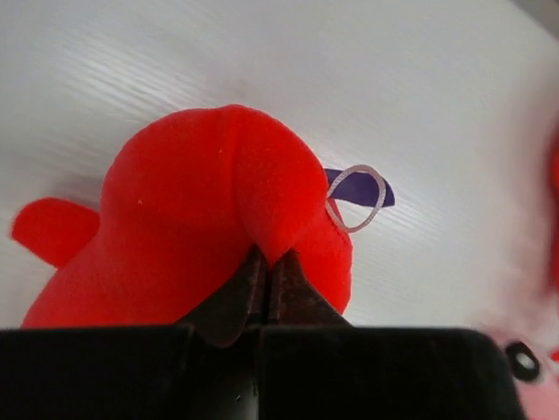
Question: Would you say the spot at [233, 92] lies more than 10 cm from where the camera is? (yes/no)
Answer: Yes

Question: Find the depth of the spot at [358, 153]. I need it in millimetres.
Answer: It's about 255 mm away.

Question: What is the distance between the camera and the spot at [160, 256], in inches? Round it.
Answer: Estimated at 6 in.

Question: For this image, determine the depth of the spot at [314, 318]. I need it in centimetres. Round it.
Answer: About 8 cm from the camera.

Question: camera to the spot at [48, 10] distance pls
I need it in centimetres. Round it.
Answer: I'd estimate 19 cm.

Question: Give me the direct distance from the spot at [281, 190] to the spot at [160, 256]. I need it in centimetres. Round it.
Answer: approx 5 cm

